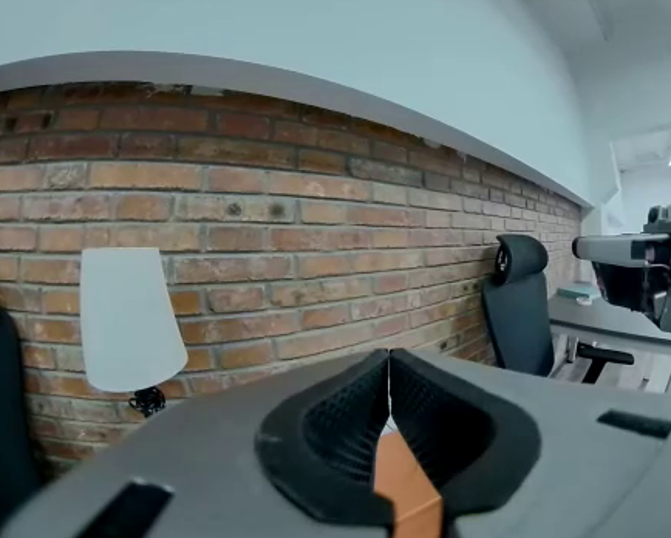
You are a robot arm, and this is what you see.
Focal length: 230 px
Q: Looking at this photo, what's the depth of point column 311, row 353 (inches)?
A: 21.6 inches
Q: Find the depth of point column 476, row 252. (Unit: inches)
A: 29.6 inches
Q: Which is closer to the camera if you compare point column 240, row 258 and point column 422, row 266?
A: Point column 240, row 258
Q: i need the depth for point column 371, row 249
(Unit: inches)
A: 22.9 inches
Q: What distance separates point column 291, row 173 from the camera (inches)?
A: 19.1 inches
Q: At what distance from the camera does point column 361, row 277 appear (inches)?
A: 22.8 inches
